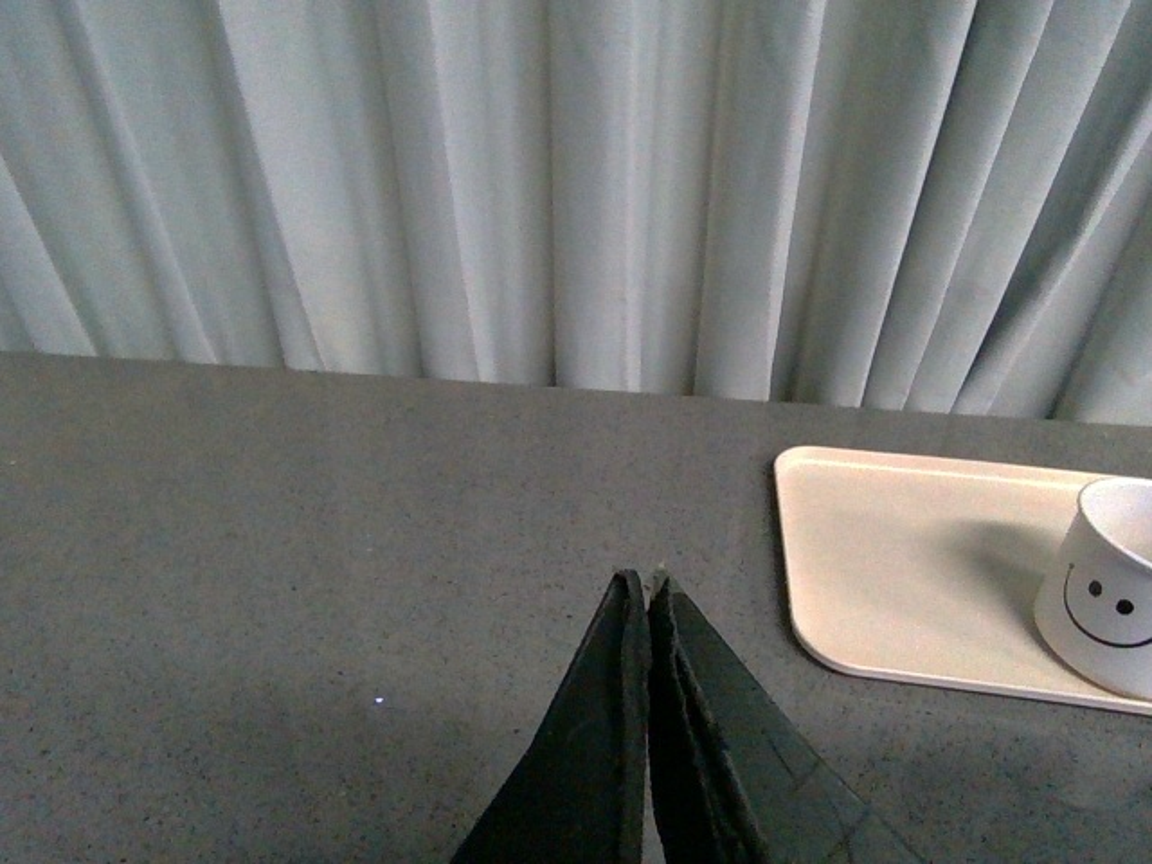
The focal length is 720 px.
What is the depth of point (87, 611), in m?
0.431
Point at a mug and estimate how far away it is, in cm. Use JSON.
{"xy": [1093, 602], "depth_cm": 36.6}
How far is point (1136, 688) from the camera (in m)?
0.366
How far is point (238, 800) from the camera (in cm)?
32.8
